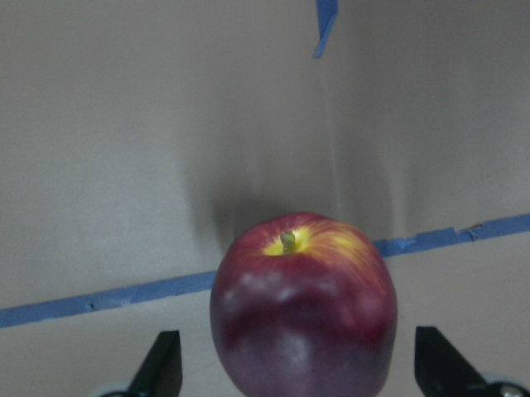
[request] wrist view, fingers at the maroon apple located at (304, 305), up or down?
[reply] up
